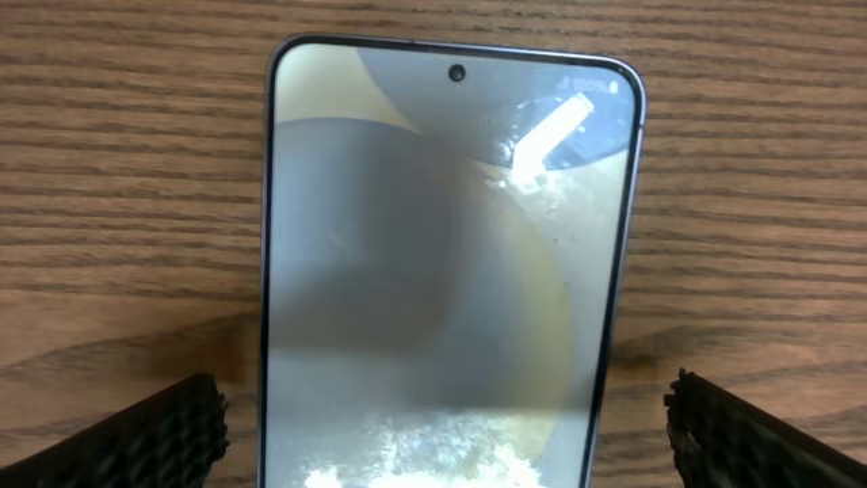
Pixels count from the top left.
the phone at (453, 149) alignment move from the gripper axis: 5 mm right, then 50 mm up
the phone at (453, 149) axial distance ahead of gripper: 20 mm
